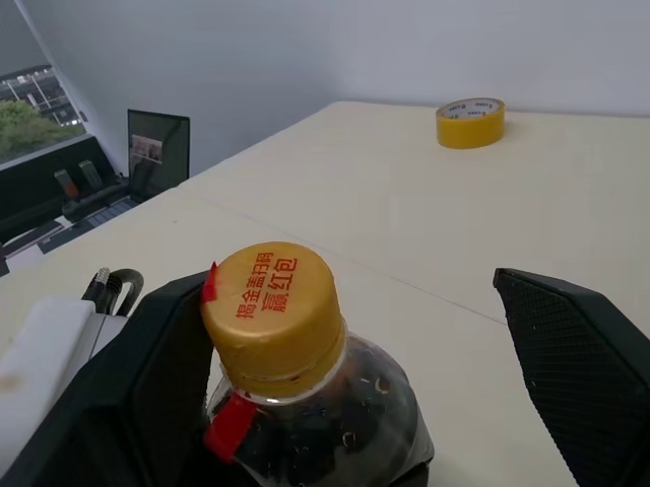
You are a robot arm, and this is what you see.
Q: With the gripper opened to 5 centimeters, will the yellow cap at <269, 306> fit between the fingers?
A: yes
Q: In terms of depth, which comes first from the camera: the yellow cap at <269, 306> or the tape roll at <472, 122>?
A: the yellow cap
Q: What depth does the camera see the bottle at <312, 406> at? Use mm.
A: approximately 92 millimeters
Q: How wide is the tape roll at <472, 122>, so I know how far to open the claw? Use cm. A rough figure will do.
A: approximately 9 centimeters
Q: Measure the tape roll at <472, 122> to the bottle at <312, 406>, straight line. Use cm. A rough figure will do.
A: approximately 52 centimeters
